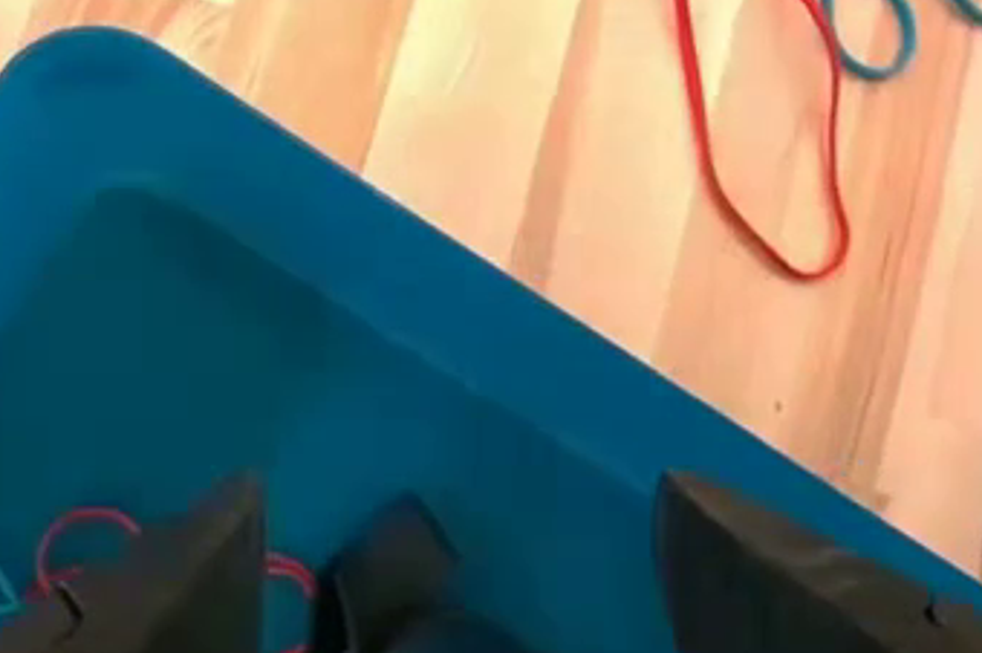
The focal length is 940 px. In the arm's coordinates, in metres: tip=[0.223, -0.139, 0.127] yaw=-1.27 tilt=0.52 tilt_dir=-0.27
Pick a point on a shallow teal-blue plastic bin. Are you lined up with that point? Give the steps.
Shallow teal-blue plastic bin: at (27, 368)
Spot straight below the gripper: (274, 468)
Error right in the picture ≈ -0.058 m
Error up in the picture ≈ 0.023 m
Picture right, in the arm's axes = (cos(yaw), sin(yaw)) = (cos(-1.27), sin(-1.27)) = (0.296, -0.955)
Picture up, in the arm's axes = (-sin(yaw), cos(yaw)) = (0.955, 0.296)
Move = error right × picture right + error up × picture up = -0.058 × (0.296, -0.955) + 0.023 × (0.955, 0.296) = (0.005, 0.062) m
Goal = tip + move = (0.223, -0.139) + (0.005, 0.062) = (0.228, -0.077) m
Length of the move = √(0.005² + 0.062²) = 0.062 m
Lined up (within 0.02 m)? 0.062 ≥ 0.02, so no
